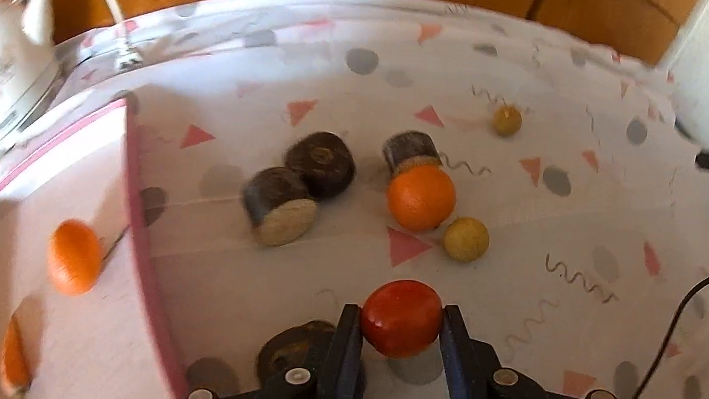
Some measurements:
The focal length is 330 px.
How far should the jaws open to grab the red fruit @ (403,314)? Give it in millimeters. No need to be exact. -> 29 millimeters
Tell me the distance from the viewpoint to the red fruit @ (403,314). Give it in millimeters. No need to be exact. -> 108 millimeters
